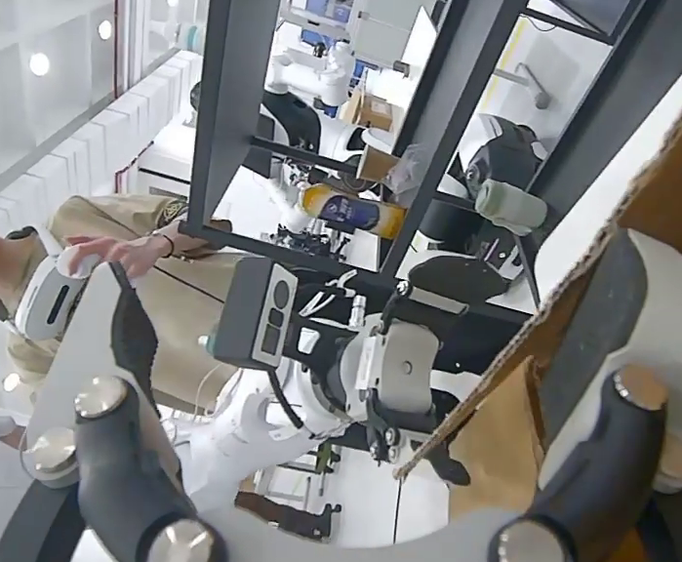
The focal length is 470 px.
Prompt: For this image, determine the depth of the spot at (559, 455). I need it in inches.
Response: Measured from the camera, the spot at (559, 455) is 3.1 inches away.

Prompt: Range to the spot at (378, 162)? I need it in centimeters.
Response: The spot at (378, 162) is at a depth of 84.5 centimeters.

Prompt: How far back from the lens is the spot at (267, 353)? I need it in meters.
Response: The spot at (267, 353) is at a depth of 0.289 meters.

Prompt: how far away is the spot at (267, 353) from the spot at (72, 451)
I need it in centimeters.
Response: A straight line from the spot at (72, 451) to the spot at (267, 353) would be 20.8 centimeters long.

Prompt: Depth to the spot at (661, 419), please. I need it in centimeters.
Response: In this image, the depth of the spot at (661, 419) is roughly 7.0 centimeters.

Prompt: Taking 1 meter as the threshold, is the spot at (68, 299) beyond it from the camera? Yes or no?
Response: no

